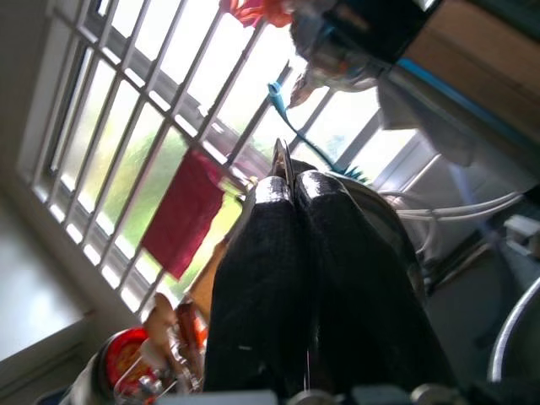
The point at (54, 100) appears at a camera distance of 42.7 in.
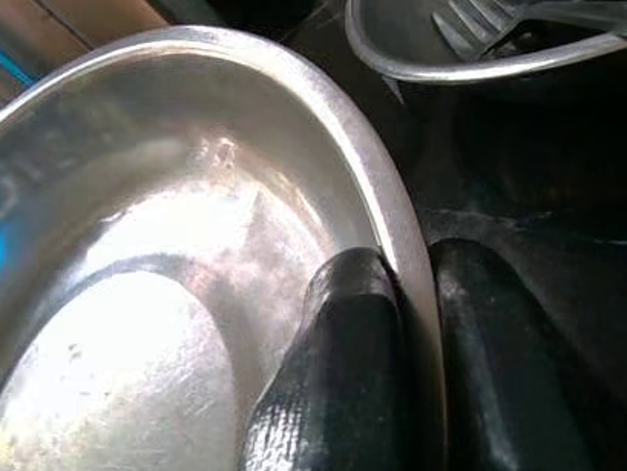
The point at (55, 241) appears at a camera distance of 7.5 in.
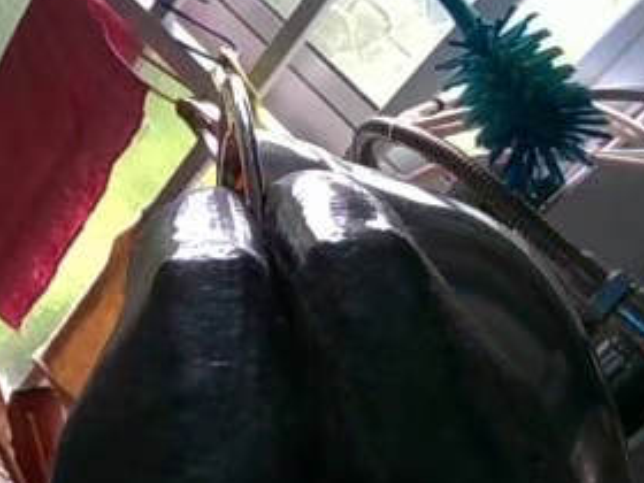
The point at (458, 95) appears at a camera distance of 18.8 in.
